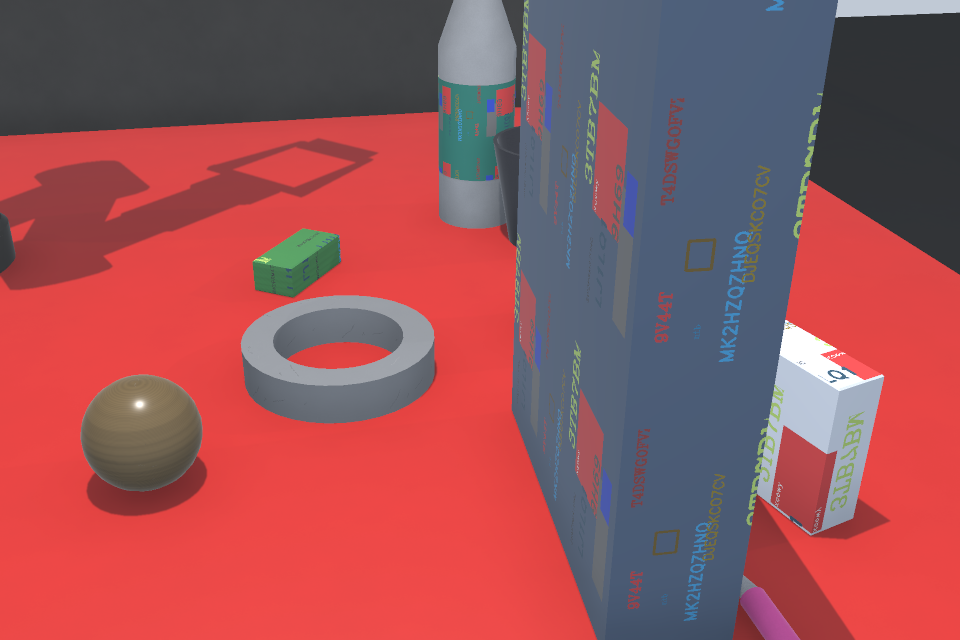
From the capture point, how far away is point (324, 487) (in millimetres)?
512

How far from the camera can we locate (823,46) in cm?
31.2

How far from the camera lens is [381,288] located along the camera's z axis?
71.9 centimetres

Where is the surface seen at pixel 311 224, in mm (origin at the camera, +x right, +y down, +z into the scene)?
(-135, -77, 824)

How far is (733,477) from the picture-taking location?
0.382 m

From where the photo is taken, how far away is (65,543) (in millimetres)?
472

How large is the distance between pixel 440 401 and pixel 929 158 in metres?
3.190

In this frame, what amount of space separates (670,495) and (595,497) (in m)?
0.037

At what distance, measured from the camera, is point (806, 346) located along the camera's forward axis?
0.481 metres

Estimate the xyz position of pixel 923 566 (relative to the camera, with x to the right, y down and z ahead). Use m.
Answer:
(0.201, 0.112, 0.465)

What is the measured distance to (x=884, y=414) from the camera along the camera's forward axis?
0.580m

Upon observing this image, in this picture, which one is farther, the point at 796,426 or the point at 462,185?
the point at 462,185

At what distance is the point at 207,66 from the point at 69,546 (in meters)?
0.682

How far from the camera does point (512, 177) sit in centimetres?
75.2

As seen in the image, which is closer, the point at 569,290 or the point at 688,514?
the point at 688,514

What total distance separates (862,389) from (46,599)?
36.6 centimetres

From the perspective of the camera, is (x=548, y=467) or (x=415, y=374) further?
(x=415, y=374)

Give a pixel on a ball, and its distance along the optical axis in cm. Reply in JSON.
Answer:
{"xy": [141, 433], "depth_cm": 47.6}
